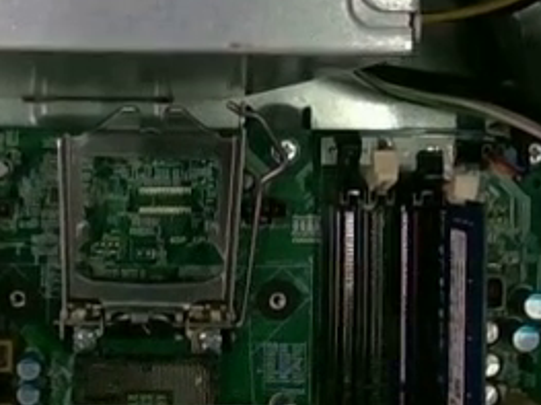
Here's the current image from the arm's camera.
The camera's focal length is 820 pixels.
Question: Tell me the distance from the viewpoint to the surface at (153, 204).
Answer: 0.233m

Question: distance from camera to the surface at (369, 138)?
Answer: 0.238m

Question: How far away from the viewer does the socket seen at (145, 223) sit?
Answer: 0.233m

